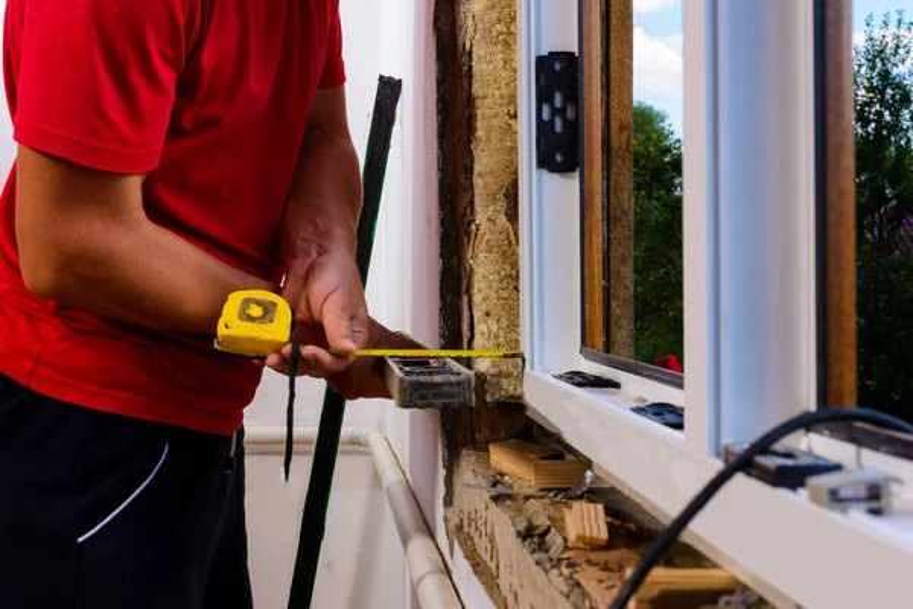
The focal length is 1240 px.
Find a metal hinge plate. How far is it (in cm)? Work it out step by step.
Pixel: (557, 111)
Edge pixels: (557, 52), (557, 172)
Size in pixels = 172 − 52 = 120 px
Physical size ≈ 12.9 cm
Depth = focal length × physical size / size in pixels = 1240 × 12.9 / 120 = 133.3 cm
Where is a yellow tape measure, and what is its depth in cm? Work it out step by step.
Pixel: (274, 329)
Edge pixels: (219, 320), (521, 357)
Size in pixels = √((521 − 219)² + (357 − 320)²) = 304 px
Physical size ≈ 28.9 cm
Depth = focal length × physical size / size in pixels = 1240 × 28.9 / 304 = 117.9 cm
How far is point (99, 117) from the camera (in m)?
1.08
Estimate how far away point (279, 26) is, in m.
1.31
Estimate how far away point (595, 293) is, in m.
1.32
